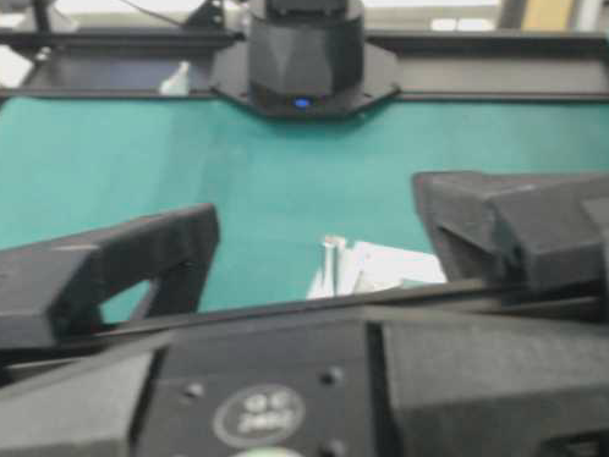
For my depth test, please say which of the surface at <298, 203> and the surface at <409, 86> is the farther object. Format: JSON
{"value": "surface at <409, 86>"}
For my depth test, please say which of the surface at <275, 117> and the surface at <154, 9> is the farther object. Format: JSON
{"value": "surface at <154, 9>"}
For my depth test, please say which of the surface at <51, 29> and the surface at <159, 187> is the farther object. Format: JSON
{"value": "surface at <51, 29>"}
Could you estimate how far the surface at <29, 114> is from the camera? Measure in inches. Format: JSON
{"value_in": 30.5}
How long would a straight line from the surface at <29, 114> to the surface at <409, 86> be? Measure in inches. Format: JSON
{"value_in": 14.7}
